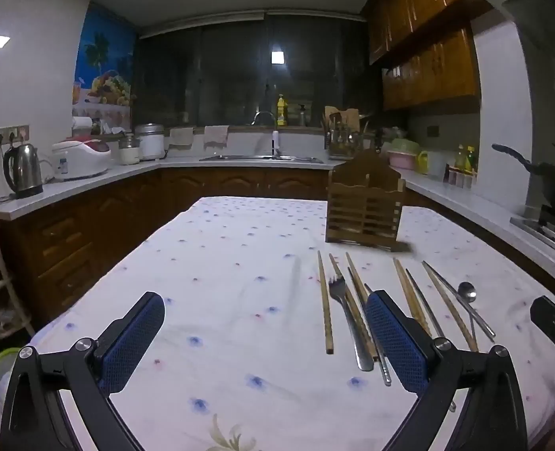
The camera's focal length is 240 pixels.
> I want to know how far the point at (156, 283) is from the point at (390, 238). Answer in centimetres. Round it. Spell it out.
forty-one centimetres
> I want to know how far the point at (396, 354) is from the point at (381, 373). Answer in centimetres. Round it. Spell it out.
fifteen centimetres
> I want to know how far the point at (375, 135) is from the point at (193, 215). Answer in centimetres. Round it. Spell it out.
one hundred sixty-two centimetres
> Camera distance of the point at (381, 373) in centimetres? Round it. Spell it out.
eighteen centimetres
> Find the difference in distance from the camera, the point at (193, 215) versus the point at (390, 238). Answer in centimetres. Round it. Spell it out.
fifteen centimetres
